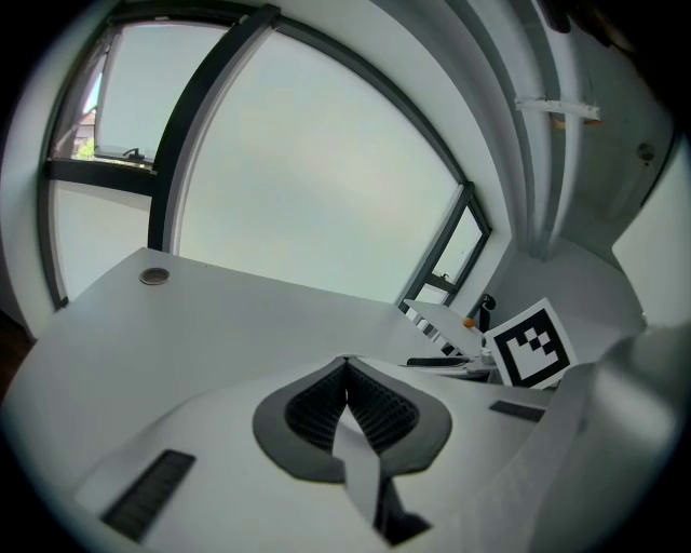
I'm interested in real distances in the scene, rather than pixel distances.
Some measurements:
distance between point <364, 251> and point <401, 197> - 39.9 centimeters
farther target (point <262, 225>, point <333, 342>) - point <262, 225>
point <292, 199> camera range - 66.2 centimeters
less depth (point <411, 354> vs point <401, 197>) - point <411, 354>
